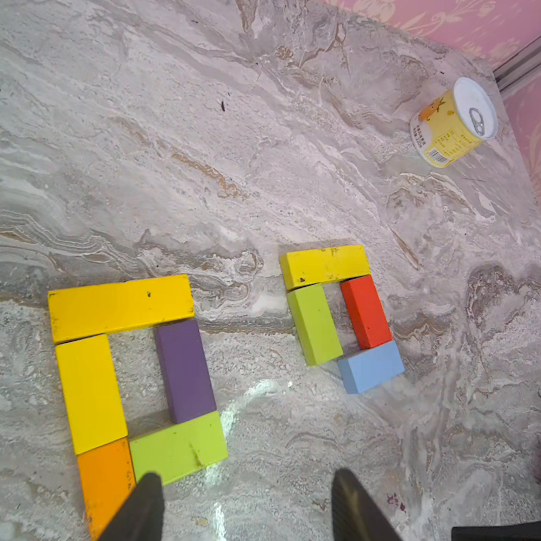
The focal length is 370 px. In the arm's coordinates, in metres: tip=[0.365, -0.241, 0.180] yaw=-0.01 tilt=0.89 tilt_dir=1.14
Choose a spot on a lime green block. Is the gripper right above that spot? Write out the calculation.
Lime green block: at (185, 447)
Spot straight below the gripper: (136, 444)
Error right in the image ≈ 0.031 m
Error up in the image ≈ -0.003 m
Image right, in the arm's axes = (cos(yaw), sin(yaw)) = (cos(-0.01), sin(-0.01)) = (1.000, -0.010)
Image up, in the arm's axes = (-sin(yaw), cos(yaw)) = (0.010, 1.000)
Move = error right * image right + error up * image up = 0.031 * (1.000, -0.010) + (-0.003) * (0.010, 1.000) = (0.031, -0.003) m
Goal = tip + move = (0.365, -0.241) + (0.031, -0.003) = (0.396, -0.244) m
Length of the move = sqrt(0.031^2 + (-0.003)^2) = 0.031 m
Lined up (within 0.02 m)? 0.031 >= 0.02, so no
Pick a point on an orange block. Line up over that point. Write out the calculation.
Orange block: at (106, 464)
Spot straight below the gripper: (136, 444)
Error right in the image ≈ -0.017 m
Error up in the image ≈ -0.009 m
Image right, in the arm's axes = (cos(yaw), sin(yaw)) = (cos(-0.01), sin(-0.01)) = (1.000, -0.010)
Image up, in the arm's axes = (-sin(yaw), cos(yaw)) = (0.010, 1.000)
Move = error right * image right + error up * image up = -0.017 * (1.000, -0.010) + (-0.009) * (0.010, 1.000) = (-0.017, -0.009) m
Goal = tip + move = (0.365, -0.241) + (-0.017, -0.009) = (0.348, -0.250) m
Length of the move = sqrt((-0.017)^2 + (-0.009)^2) = 0.019 m
Lined up already (within 0.02 m)? 0.019 < 0.02, so yes
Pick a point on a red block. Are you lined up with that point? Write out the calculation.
Red block: at (359, 289)
Spot straight below the gripper: (136, 444)
Error right in the image ≈ 0.187 m
Error up in the image ≈ 0.116 m
Image right, in the arm's axes = (cos(yaw), sin(yaw)) = (cos(-0.01), sin(-0.01)) = (1.000, -0.010)
Image up, in the arm's axes = (-sin(yaw), cos(yaw)) = (0.010, 1.000)
Move = error right * image right + error up * image up = 0.187 * (1.000, -0.010) + 0.116 * (0.010, 1.000) = (0.188, 0.114) m
Goal = tip + move = (0.365, -0.241) + (0.188, 0.114) = (0.553, -0.127) m
Length of the move = sqrt(0.188^2 + 0.114^2) = 0.220 m
Lined up (within 0.02 m)? 0.220 >= 0.02, so no
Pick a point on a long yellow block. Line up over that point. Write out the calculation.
Long yellow block: at (142, 303)
Spot straight below the gripper: (136, 444)
Error right in the image ≈ -0.004 m
Error up in the image ≈ 0.082 m
Image right, in the arm's axes = (cos(yaw), sin(yaw)) = (cos(-0.01), sin(-0.01)) = (1.000, -0.010)
Image up, in the arm's axes = (-sin(yaw), cos(yaw)) = (0.010, 1.000)
Move = error right * image right + error up * image up = -0.004 * (1.000, -0.010) + 0.082 * (0.010, 1.000) = (-0.003, 0.082) m
Goal = tip + move = (0.365, -0.241) + (-0.003, 0.082) = (0.362, -0.159) m
Length of the move = sqrt((-0.003)^2 + 0.082^2) = 0.082 m
Lined up already (within 0.02 m)? 0.082 >= 0.02, so no
